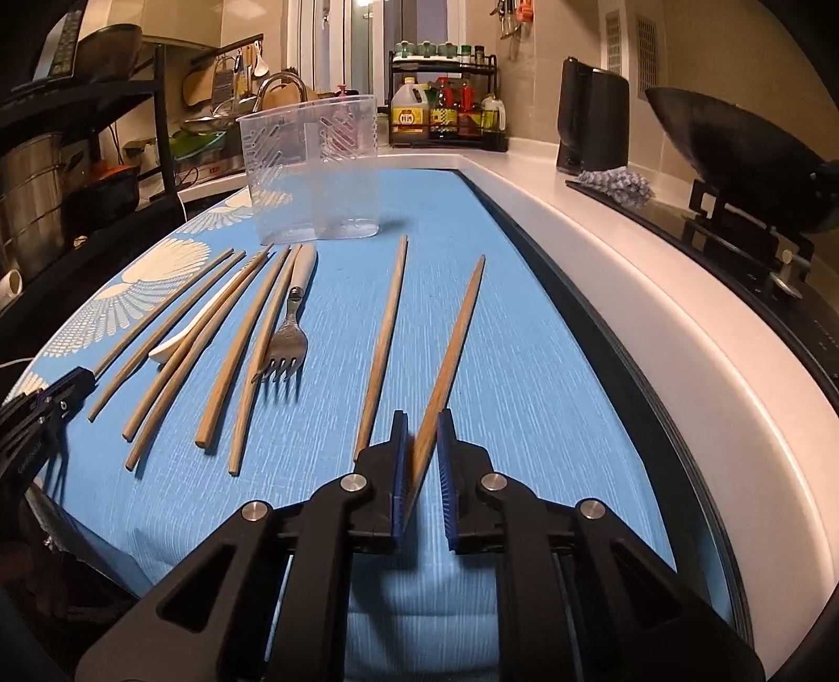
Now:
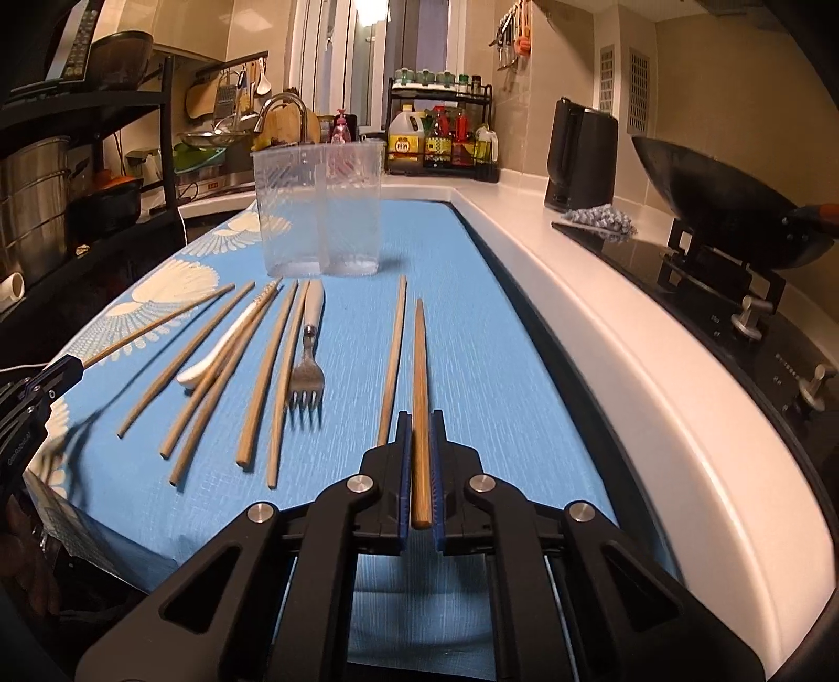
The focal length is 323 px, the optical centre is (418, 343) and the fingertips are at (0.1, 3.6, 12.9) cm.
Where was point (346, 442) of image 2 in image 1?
[326, 417]
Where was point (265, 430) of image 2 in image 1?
[234, 406]
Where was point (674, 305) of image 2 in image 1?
[707, 258]
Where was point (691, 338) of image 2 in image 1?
[730, 293]
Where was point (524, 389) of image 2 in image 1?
[546, 352]
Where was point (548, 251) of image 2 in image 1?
[565, 204]
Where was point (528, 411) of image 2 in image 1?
[551, 377]
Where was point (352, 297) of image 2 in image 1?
[347, 259]
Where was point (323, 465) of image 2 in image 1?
[297, 446]
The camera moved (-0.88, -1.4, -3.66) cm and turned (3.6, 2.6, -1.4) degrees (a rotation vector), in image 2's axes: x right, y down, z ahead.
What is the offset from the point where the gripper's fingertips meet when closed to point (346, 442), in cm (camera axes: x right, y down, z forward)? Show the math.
Same point in image 1: (326, 417)
Lens distortion: small
Without the rotation = (326, 417) rotated by (-3.6, -2.6, 1.4) degrees = (306, 437)
Parallax in x = 306 - 346 = -40 px
Pixels from centre = 306 - 418 = -112 px
Depth = (focal length · move right - pixels from centre · move ahead) / parallax = (323 · (-0.88) - (-112) · (-3.66)) / (-40) = (-284.24 - 409.92) / (-40) = -694.16 / (-40) = 17.4 cm
Right of the camera ≈ -4.1 cm
Down from the camera ≈ 5.6 cm
From the fingertips = (right, down, depth) - fingertips = (-4.1, 5.6, 17.4) - (0.1, 3.6, 12.9) = (-4.2, 2.0, 4.5) cm
Is that point where the fingertips would close? no
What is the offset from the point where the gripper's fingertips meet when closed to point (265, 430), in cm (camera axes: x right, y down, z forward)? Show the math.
Same point in image 1: (234, 406)
Lens distortion: too large to triangulate
Depth by eye ≈ 17.1 cm
Right of the camera ≈ -9.1 cm
Down from the camera ≈ 5.2 cm
From the fingertips = (right, down, depth) - fingertips = (-9.1, 5.2, 17.1) - (0.1, 3.6, 12.9) = (-9.2, 1.6, 4.2) cm
Is that point where the fingertips would close? no
